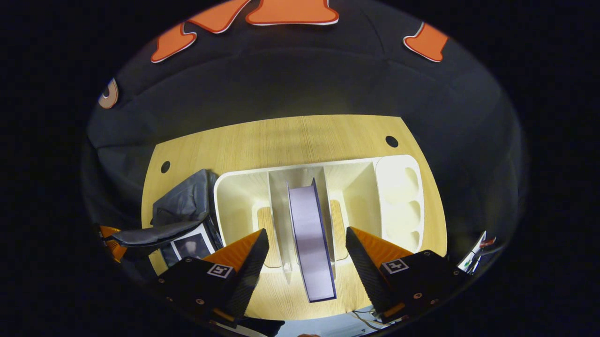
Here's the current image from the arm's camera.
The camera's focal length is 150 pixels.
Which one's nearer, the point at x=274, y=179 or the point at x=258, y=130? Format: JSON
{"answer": "point at x=274, y=179"}

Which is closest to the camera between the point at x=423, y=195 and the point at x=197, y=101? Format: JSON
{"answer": "point at x=423, y=195"}

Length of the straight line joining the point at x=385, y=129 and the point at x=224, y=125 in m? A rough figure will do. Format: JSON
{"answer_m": 0.57}

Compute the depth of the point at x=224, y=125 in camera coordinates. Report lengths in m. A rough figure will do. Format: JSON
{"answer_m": 0.43}

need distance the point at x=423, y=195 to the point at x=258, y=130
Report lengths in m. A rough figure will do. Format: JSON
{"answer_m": 0.48}

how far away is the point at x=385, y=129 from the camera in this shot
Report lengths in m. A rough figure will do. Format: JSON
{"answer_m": 0.48}

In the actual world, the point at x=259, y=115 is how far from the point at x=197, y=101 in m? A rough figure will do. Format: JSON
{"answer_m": 0.20}

